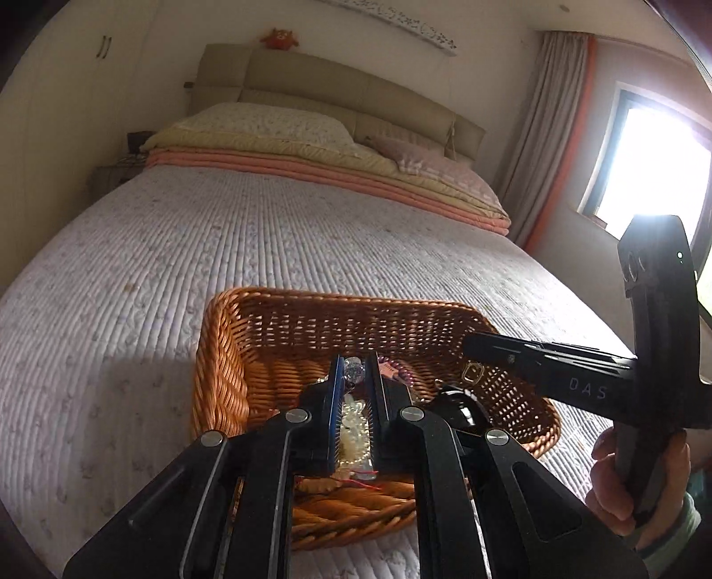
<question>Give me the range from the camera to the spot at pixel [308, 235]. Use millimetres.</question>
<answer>The spot at pixel [308, 235] sits about 498 millimetres away.</answer>
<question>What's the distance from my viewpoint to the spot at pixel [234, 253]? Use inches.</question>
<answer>14.5 inches.</answer>
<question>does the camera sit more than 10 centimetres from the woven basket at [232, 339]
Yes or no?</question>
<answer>yes</answer>
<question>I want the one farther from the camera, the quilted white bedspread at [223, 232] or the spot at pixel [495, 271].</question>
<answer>The spot at pixel [495, 271] is the more distant one.</answer>
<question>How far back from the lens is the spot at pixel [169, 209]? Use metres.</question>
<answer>Around 0.427 metres.</answer>
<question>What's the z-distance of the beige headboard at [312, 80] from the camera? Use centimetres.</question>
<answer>That's 112.1 centimetres.</answer>
